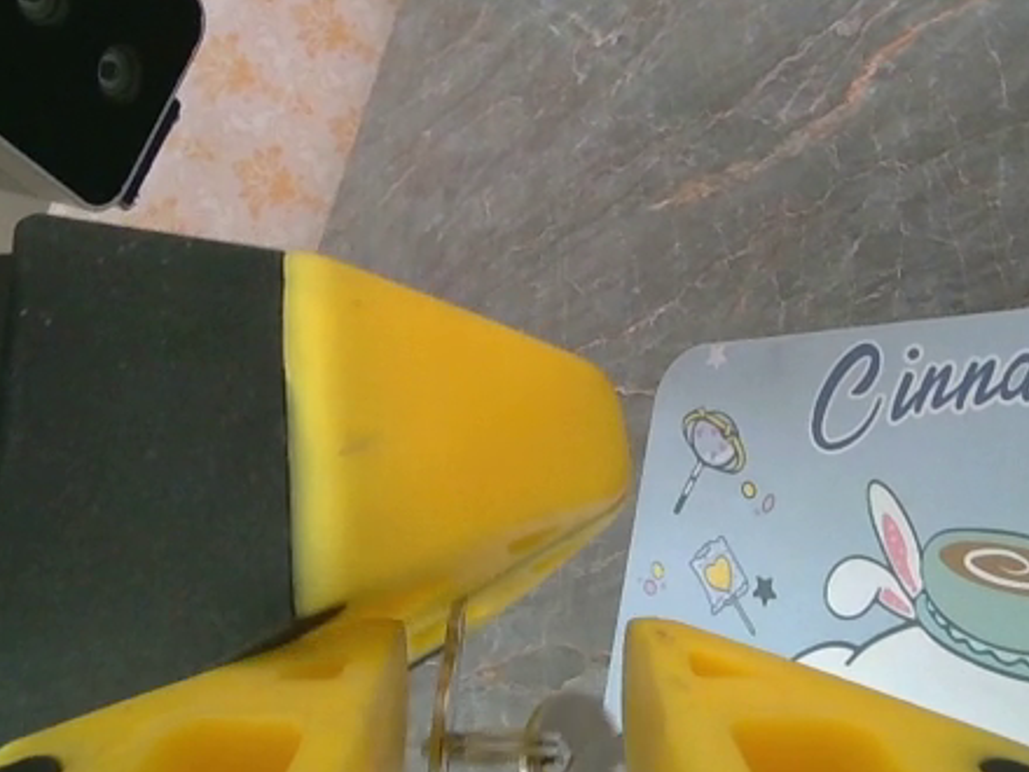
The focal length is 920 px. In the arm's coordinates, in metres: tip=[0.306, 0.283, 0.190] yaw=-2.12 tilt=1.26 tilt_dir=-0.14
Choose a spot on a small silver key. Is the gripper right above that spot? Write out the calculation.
Small silver key: pixel (571, 763)
Spot straight below the gripper: (518, 661)
Gap right in the image ~ -0.006 m (measured in the arm's xy plane; from this camera angle, the point appears right of the landing spot)
Gap up in the image ~ -0.008 m
Image right, in the arm's axes = (cos(yaw), sin(yaw)) = (cos(-2.12), sin(-2.12)) = (-0.522, -0.853)
Image up, in the arm's axes = (-sin(yaw), cos(yaw)) = (0.853, -0.522)
Move = gap right * image right + gap up * image up = -0.006 * (-0.522, -0.853) + (-0.008) * (0.853, -0.522) = (-0.004, 0.009) m
Goal = tip + move = (0.306, 0.283) + (-0.004, 0.009) = (0.302, 0.292) m
Distance to move = sqrt((-0.004)**2 + 0.009**2) = 0.010 m
Lined up (within 0.02 m)? 0.010 < 0.02, so yes
